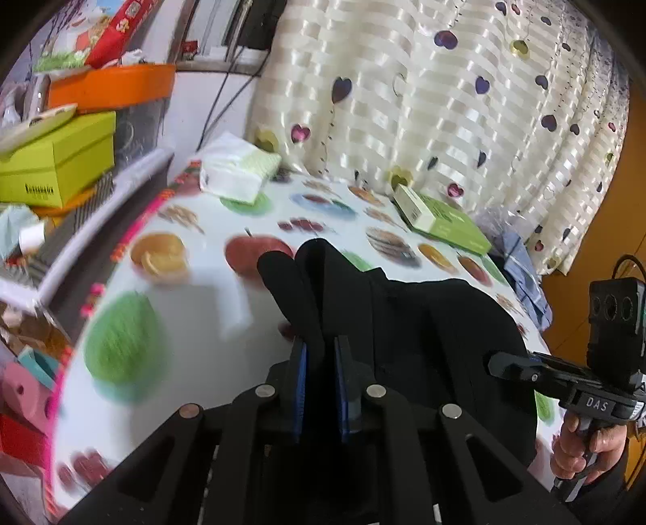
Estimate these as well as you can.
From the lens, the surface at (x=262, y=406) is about 7 centimeters away.
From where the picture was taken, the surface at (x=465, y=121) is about 43 centimeters away.
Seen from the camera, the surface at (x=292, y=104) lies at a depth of 36 centimeters.
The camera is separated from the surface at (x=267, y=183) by 41 centimeters.
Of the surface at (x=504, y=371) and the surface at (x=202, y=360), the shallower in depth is the surface at (x=504, y=371).
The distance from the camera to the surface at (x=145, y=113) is 33 centimeters.
